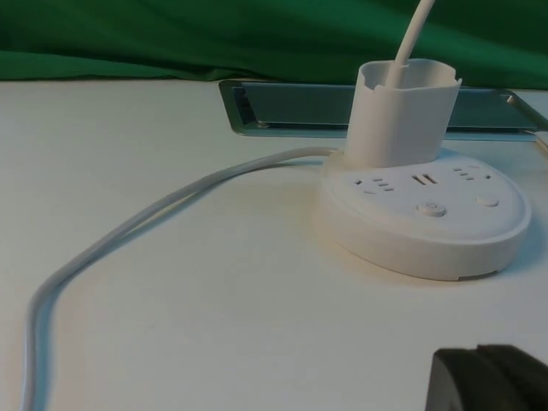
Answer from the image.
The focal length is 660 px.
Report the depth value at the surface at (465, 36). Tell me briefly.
The camera is 58.3 cm from the surface at (465, 36).
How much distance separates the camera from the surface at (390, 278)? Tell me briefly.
About 37.9 cm from the camera.
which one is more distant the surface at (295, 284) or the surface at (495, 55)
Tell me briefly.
The surface at (495, 55) sits farther back.
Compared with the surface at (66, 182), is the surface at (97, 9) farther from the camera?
yes
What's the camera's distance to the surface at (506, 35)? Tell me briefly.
Roughly 59.3 cm from the viewpoint.
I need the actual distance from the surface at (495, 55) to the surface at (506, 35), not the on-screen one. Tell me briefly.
The distance is about 1.9 cm.
